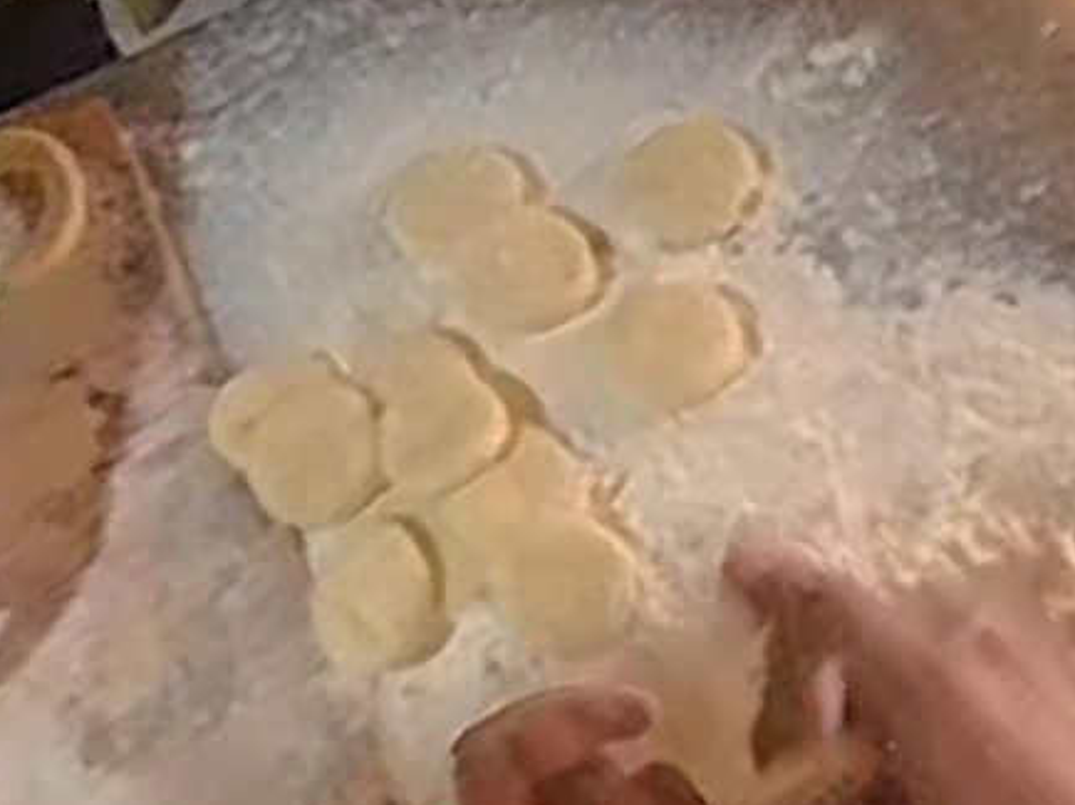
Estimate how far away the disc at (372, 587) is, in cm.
65.3
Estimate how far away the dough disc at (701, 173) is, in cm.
74.7
